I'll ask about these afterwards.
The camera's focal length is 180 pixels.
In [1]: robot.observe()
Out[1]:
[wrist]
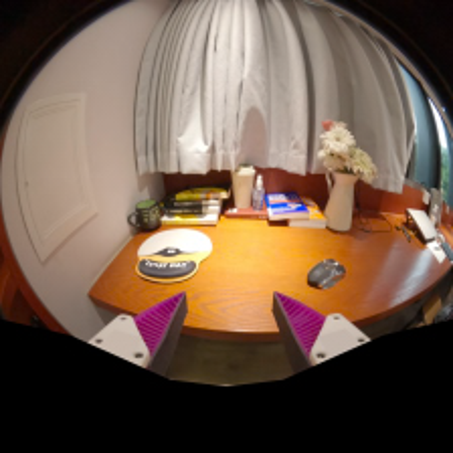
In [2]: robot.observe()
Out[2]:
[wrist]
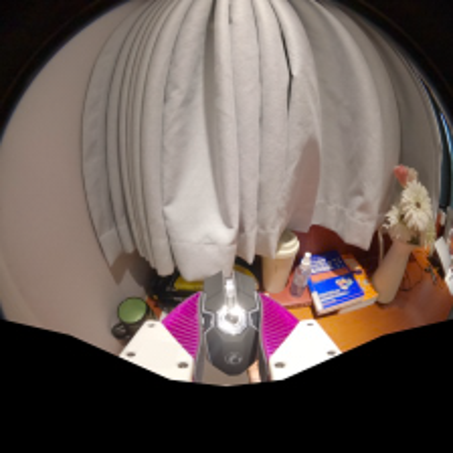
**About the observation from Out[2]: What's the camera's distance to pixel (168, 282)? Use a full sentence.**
Pixel (168, 282) appears at a camera distance of 44.6 centimeters.

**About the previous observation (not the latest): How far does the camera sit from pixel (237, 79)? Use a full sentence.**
As far as I can tell, pixel (237, 79) is 42.9 centimeters from the camera.

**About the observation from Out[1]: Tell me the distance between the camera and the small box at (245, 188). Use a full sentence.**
From where the picture was taken, the small box at (245, 188) is about 65.7 centimeters away.

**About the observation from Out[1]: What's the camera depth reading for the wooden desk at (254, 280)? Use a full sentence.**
The estimated depth of the wooden desk at (254, 280) from the camera is 40.0 centimeters.

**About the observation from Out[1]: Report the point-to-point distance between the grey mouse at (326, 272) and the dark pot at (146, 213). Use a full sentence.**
The distance of the grey mouse at (326, 272) from the dark pot at (146, 213) is about 57.2 centimeters.

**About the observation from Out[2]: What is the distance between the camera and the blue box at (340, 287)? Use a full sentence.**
The distance between the lens and the blue box at (340, 287) is 38.1 centimeters.

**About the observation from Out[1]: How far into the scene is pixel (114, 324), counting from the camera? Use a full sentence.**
As far as I can tell, pixel (114, 324) is 8.2 centimeters from the camera.

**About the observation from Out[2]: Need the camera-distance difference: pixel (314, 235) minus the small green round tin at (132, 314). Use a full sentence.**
From the viewpoint, pixel (314, 235) is farther than the small green round tin at (132, 314) by approximately 18.5 centimeters.

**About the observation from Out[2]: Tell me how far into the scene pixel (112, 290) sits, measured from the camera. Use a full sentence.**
The camera's distance to pixel (112, 290) comes out to 32.9 centimeters.

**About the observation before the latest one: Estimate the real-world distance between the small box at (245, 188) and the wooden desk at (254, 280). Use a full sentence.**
Measured point to point, the small box at (245, 188) and the wooden desk at (254, 280) are 37.0 centimeters apart.

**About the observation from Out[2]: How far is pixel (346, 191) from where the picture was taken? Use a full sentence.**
The range from the camera to pixel (346, 191) is 35.2 centimeters.

